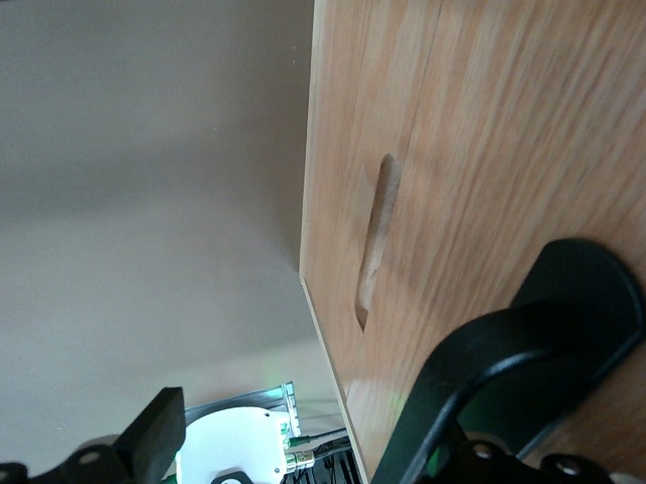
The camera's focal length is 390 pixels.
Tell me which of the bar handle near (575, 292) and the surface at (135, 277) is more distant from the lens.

The surface at (135, 277) lies farther out.

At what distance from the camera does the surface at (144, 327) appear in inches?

Maybe 17.0 inches.

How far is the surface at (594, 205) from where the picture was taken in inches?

The camera is 3.8 inches from the surface at (594, 205).

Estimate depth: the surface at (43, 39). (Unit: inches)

I'd say 9.6 inches.

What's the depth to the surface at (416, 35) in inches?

Close to 6.5 inches.

